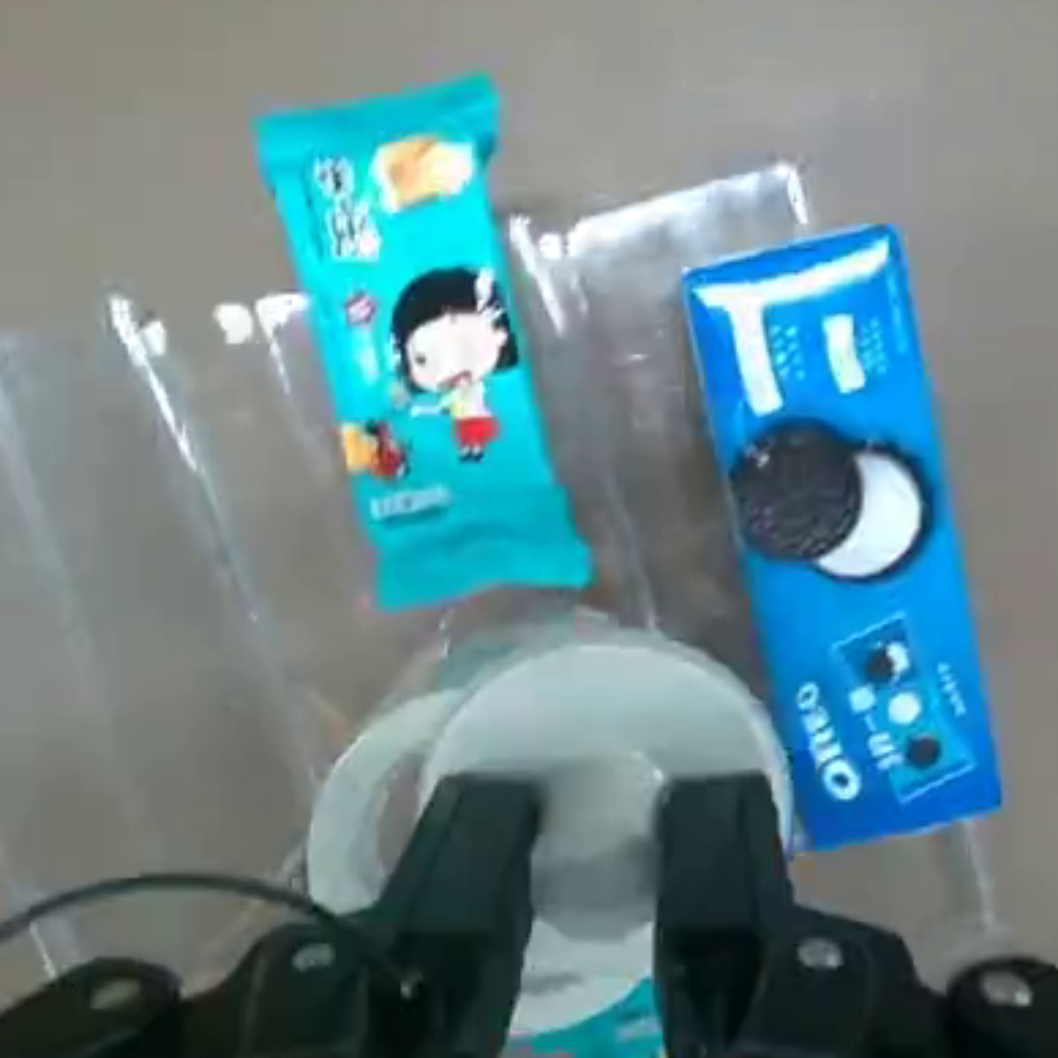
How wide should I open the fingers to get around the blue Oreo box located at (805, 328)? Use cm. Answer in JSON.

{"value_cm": 6.1}

